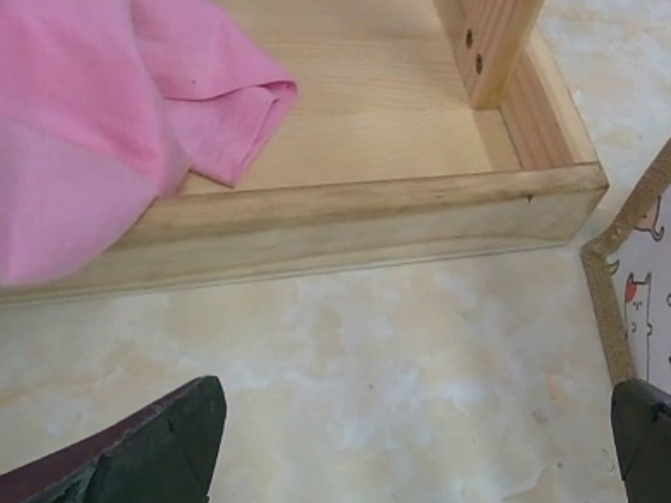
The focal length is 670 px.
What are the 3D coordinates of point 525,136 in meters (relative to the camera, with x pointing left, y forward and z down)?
(-0.107, 0.371, -0.064)

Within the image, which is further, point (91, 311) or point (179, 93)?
point (179, 93)

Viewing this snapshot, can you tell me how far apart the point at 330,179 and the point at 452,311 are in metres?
0.096

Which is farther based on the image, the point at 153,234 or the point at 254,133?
the point at 254,133

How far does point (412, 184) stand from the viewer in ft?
1.004

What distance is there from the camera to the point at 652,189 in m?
0.294

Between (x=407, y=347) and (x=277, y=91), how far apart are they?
162 mm

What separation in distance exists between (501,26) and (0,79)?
237mm

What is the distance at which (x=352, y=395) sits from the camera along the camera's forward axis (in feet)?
0.997

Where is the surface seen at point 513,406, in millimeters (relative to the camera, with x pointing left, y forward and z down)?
(-85, 308, 74)

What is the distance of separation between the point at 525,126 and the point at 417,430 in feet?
0.595

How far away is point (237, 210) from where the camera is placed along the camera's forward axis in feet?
0.950

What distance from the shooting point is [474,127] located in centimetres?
39.5

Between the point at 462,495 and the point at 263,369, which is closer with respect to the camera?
the point at 462,495

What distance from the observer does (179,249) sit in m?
0.298

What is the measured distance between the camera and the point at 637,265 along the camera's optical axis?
0.306m

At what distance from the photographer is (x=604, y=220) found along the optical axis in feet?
1.233
